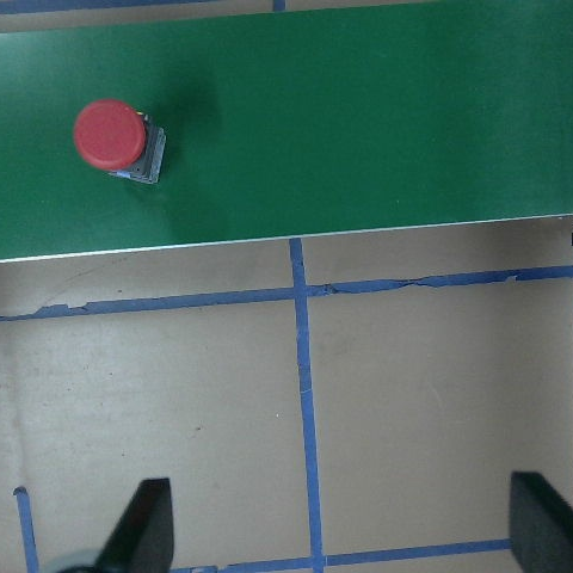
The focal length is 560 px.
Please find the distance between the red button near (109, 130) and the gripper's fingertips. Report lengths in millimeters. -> 236 mm.
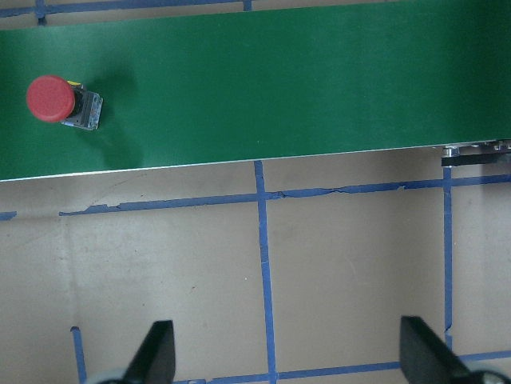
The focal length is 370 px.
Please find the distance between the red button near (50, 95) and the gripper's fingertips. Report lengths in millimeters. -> 287 mm.
